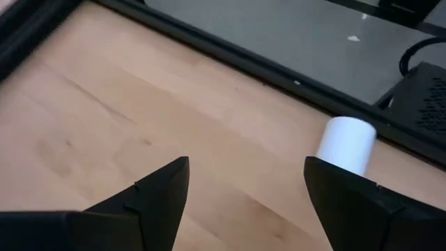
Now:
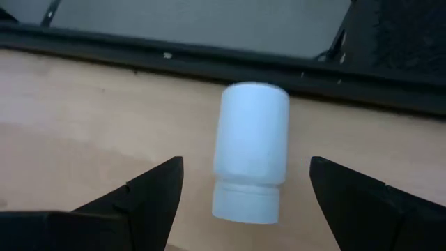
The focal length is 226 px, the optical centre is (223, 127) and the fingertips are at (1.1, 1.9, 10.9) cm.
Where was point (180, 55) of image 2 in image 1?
[305, 85]
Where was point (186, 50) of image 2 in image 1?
[310, 83]
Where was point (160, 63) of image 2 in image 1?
[289, 85]
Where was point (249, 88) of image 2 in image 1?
[353, 121]
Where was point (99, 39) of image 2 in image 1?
[249, 55]
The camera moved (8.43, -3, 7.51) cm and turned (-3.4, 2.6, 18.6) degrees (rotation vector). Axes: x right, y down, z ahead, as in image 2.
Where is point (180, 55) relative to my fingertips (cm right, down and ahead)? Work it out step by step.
Same point in image 1: (305, 85)
Lens distortion: small
With the camera's turn undone = (305, 85) rotated by (3.4, -2.6, -18.6) degrees = (275, 49)
Disparity in x = 275 - 180 = 95 px
Pixels from centre = 275 - 223 = 52 px
Depth = (focal length · move right - pixels from centre · move ahead) / disparity = (226 · 8.43 - 52 · 7.51) / 95 = (1905.18 - 390.52) / 95 = 1514.66 / 95 = 15.9 cm
Right of the camera = (x - centre x) · depth / focal length = (180 - 223) · 15.9 / 226 = -3.0 cm
Down from the camera = (y - centre y) · depth / focal length = (55 - 127) · 15.9 / 226 = -5.1 cm
From the fingertips = (right, down, depth) - fingertips = (-3.0, -5.1, 15.9) - (1.1, 1.9, 10.9) = (-4.1, -7.0, 5.0) cm
Between the fingers? no
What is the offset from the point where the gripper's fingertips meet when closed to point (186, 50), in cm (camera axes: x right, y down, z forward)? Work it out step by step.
Same point in image 1: (310, 83)
Lens distortion: small
With the camera's turn undone = (310, 83) rotated by (3.4, -2.6, -18.6) degrees = (279, 46)
Disparity in x = 279 - 186 = 93 px
Pixels from centre = 279 - 223 = 56 px
Depth = (focal length · move right - pixels from centre · move ahead) / disparity = (226 · 8.43 - 56 · 7.51) / 93 = (1905.18 - 420.56) / 93 = 1484.62 / 93 = 16.0 cm
Right of the camera = (x - centre x) · depth / focal length = (186 - 223) · 16.0 / 226 = -2.6 cm
Down from the camera = (y - centre y) · depth / focal length = (50 - 127) · 16.0 / 226 = -5.5 cm
From the fingertips = (right, down, depth) - fingertips = (-2.6, -5.5, 16.0) - (1.1, 1.9, 10.9) = (-3.7, -7.4, 5.1) cm
Between the fingers? no
